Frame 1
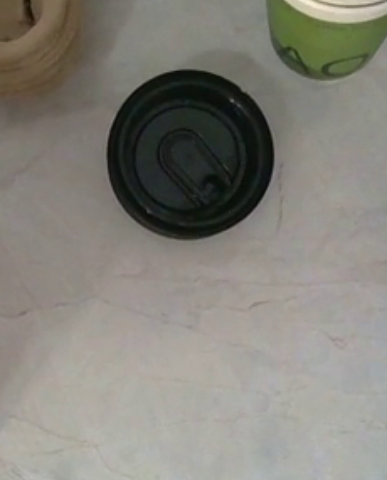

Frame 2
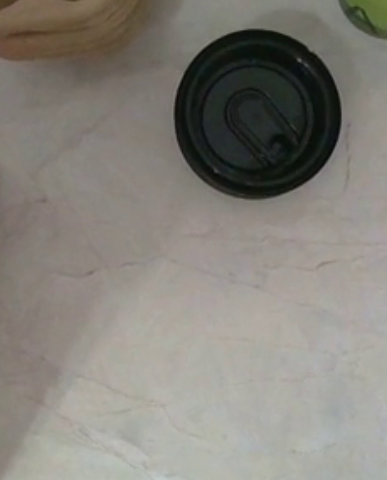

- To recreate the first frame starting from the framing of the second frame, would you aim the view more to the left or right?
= right
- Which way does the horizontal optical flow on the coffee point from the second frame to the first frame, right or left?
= left
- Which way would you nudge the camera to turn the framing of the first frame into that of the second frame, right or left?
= left
